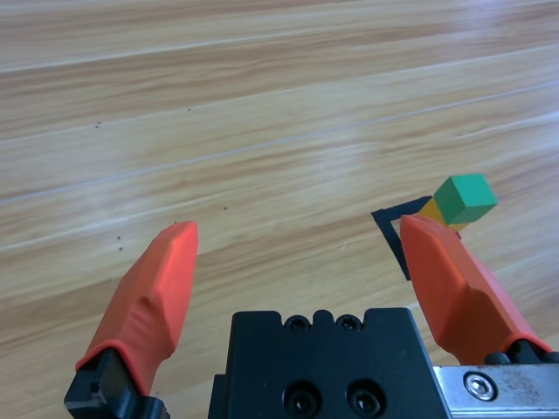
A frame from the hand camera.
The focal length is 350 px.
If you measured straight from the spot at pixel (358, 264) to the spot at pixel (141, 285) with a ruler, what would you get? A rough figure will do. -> Approximately 38 centimeters
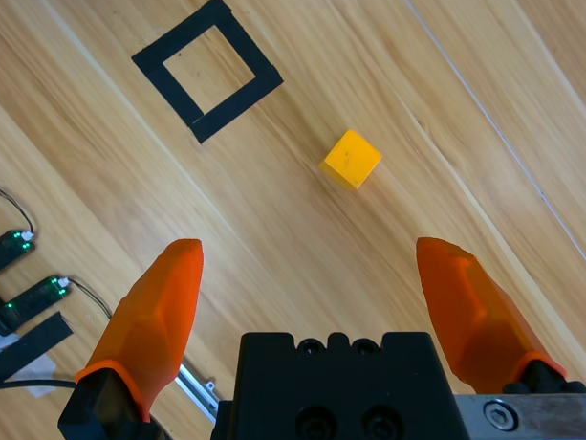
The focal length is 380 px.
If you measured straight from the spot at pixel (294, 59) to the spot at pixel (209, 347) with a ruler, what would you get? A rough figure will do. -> Approximately 30 centimeters
